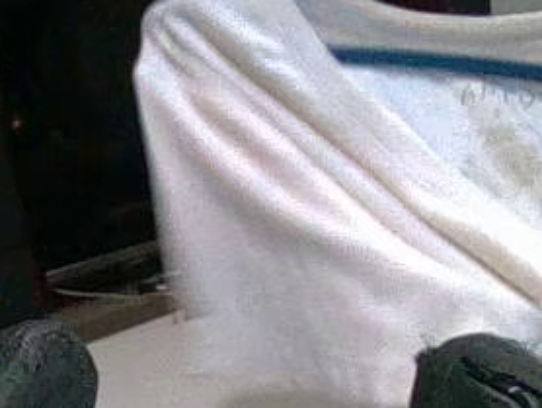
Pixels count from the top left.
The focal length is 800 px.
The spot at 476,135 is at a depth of 371mm.
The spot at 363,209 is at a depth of 278mm.
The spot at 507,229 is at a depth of 274mm.
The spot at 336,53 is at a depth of 349mm.
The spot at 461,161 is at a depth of 339mm.
